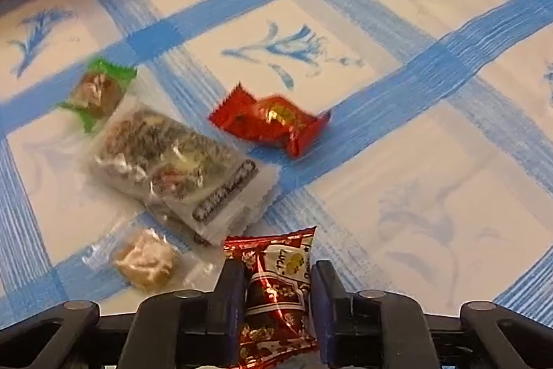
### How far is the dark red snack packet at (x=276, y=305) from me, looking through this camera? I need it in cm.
Seen from the camera, the dark red snack packet at (x=276, y=305) lies at a depth of 13.2 centimeters.

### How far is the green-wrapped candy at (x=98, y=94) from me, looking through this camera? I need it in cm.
Seen from the camera, the green-wrapped candy at (x=98, y=94) lies at a depth of 24.1 centimeters.

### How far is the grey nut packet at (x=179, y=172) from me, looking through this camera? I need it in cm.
Seen from the camera, the grey nut packet at (x=179, y=172) lies at a depth of 19.8 centimeters.

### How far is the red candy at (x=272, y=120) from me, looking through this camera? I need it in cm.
Seen from the camera, the red candy at (x=272, y=120) lies at a depth of 21.6 centimeters.

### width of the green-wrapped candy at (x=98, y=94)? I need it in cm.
Measured across, the green-wrapped candy at (x=98, y=94) comes to 3.5 centimeters.

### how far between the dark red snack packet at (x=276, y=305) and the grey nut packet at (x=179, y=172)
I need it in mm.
As the crow flies, the dark red snack packet at (x=276, y=305) to the grey nut packet at (x=179, y=172) is 84 millimeters.

